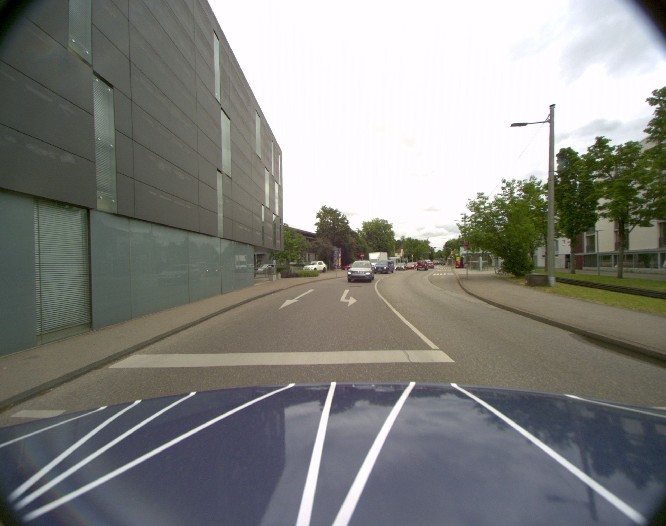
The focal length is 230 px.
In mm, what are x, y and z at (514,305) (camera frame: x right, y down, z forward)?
(6488, 1430, 8447)

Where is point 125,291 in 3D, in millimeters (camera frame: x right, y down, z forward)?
(-5626, 710, 6297)

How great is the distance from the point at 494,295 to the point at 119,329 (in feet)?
44.7

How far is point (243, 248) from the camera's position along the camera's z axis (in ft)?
46.1

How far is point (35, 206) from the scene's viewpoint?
444 centimetres

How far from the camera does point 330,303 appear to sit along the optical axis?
355 inches

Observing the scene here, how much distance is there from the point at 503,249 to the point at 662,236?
18423 millimetres

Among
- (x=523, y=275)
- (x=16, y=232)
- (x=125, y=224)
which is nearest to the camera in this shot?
(x=16, y=232)

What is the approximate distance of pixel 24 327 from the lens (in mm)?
4264

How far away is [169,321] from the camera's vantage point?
22.3ft

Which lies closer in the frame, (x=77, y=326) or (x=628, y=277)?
(x=77, y=326)

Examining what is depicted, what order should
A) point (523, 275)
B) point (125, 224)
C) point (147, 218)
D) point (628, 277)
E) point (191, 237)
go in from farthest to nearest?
point (628, 277) → point (523, 275) → point (191, 237) → point (147, 218) → point (125, 224)

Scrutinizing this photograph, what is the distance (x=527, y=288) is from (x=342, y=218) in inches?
1511

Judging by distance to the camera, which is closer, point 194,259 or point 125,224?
point 125,224

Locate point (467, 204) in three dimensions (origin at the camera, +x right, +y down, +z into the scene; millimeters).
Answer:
(9865, -4504, 17340)

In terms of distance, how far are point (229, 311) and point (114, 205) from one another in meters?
4.14

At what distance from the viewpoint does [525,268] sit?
16760 millimetres

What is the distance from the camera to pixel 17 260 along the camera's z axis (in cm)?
418

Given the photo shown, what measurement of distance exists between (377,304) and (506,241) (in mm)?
14227

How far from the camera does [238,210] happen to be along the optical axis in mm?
13052

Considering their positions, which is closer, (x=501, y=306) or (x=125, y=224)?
(x=125, y=224)

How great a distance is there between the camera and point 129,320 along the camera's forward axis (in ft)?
20.9

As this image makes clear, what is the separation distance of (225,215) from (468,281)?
16892 millimetres
